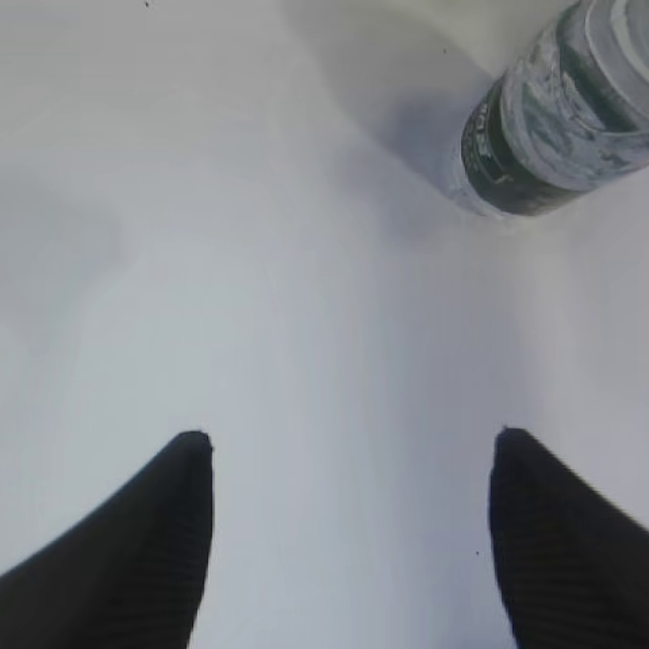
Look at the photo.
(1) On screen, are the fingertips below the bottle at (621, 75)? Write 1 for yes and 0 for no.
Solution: 1
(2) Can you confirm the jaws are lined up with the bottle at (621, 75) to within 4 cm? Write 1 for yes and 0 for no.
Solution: 0
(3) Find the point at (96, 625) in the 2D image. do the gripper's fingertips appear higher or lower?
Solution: higher
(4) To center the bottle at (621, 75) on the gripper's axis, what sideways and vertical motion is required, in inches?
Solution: 2.9 to the right and 2.6 up
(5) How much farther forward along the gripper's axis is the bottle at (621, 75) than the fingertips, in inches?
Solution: 3.7
